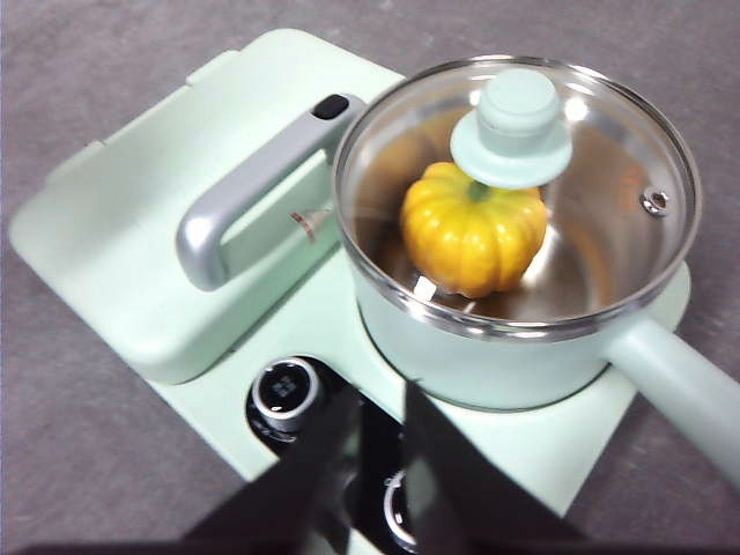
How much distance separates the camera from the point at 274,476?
8.1 cm

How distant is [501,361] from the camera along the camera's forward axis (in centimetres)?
21.2

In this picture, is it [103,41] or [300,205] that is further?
[103,41]

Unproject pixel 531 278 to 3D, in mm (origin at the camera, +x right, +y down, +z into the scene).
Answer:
(85, 1, 293)

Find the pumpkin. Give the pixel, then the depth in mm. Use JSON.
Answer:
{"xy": [470, 237], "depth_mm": 265}

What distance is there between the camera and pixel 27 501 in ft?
1.031

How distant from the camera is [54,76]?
1.817 feet

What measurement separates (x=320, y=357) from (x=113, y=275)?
0.404ft

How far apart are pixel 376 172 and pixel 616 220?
121mm

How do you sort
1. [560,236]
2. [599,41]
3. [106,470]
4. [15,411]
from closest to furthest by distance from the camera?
1. [560,236]
2. [106,470]
3. [15,411]
4. [599,41]

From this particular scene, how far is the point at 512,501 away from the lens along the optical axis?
2.92 inches

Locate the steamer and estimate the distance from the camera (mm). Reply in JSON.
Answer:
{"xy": [463, 346], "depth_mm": 209}

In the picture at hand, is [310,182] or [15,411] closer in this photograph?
[310,182]

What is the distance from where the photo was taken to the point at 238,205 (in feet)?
0.872

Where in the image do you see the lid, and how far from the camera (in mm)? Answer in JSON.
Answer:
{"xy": [600, 174], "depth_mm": 255}

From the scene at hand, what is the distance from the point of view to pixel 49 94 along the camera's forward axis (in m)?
0.538

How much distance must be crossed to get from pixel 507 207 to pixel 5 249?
40.1 centimetres

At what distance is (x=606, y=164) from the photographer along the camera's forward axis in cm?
25.1

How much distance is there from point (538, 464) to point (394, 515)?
2.93 inches

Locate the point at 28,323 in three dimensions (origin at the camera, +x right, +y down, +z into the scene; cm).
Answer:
(-25.7, 3.5, 38.4)
